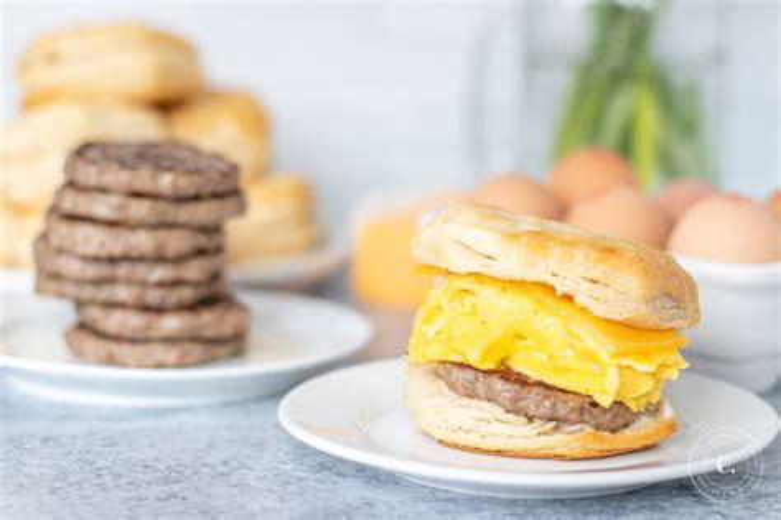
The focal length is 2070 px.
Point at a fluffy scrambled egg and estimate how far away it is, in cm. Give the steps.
Position in the image: (542, 341)
Opposite edges: (420, 311), (678, 371)
Apparent span = sqrt((678 - 420)^2 + (371 - 311)^2) = 265 px
Physical span ≈ 7.8 cm
Distance = focal length * physical span / apparent span = 2070 * 7.8 / 265 = 60.9 cm
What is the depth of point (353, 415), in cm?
66.0
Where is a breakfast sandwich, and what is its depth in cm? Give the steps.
Position in the image: (544, 336)
Opposite edges: (419, 310), (682, 366)
Apparent span = sqrt((682 - 419)^2 + (366 - 310)^2) = 269 px
Physical span ≈ 8.0 cm
Distance = focal length * physical span / apparent span = 2070 * 8.0 / 269 = 61.6 cm
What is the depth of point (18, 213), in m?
0.892
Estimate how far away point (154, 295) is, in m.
0.738
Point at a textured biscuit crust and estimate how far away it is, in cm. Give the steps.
Position in the image: (564, 264)
Opposite edges: (425, 227), (696, 300)
Apparent span = sqrt((696 - 425)^2 + (300 - 227)^2) = 281 px
Physical span ≈ 8.2 cm
Distance = focal length * physical span / apparent span = 2070 * 8.2 / 281 = 60.4 cm
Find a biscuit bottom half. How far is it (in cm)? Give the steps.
Position in the image: (518, 428)
Opposite edges: (409, 405), (669, 435)
Apparent span = sqrt((669 - 409)^2 + (435 - 405)^2) = 262 px
Physical span ≈ 7.8 cm
Distance = focal length * physical span / apparent span = 2070 * 7.8 / 262 = 61.6 cm
